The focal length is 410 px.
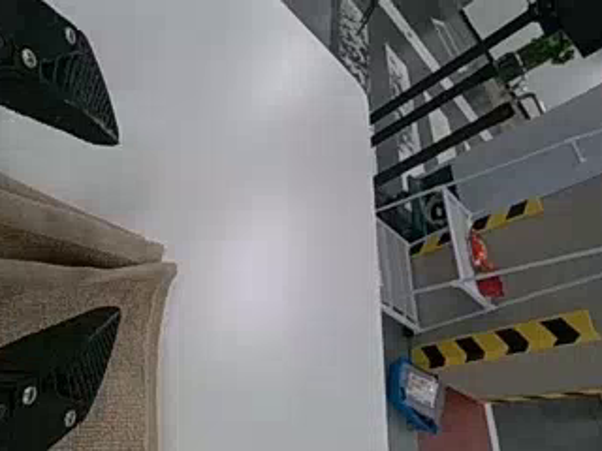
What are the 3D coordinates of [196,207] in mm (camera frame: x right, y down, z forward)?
(-91, -16, 349)

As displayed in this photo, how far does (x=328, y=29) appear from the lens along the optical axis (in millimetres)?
3158

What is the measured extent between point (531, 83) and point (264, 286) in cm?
1066.7

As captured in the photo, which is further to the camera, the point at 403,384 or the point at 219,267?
the point at 403,384

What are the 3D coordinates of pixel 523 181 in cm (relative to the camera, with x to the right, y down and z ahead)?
(114.0, -22.8, 217.2)

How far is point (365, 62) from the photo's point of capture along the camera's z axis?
3.529m

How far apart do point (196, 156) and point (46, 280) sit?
0.616 ft

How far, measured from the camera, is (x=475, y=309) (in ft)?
6.572

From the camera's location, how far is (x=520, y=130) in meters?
2.392

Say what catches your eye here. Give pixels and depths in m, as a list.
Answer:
- towel (44, 290): 0.218 m

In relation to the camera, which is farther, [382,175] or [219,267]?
[382,175]

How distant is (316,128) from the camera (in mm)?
560

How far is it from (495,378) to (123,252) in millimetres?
2343

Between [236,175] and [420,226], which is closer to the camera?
[236,175]

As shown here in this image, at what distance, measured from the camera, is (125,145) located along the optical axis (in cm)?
31.8

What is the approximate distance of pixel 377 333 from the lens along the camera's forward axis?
1.546 feet

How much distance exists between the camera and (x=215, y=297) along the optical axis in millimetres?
326

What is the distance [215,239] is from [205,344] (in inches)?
3.59
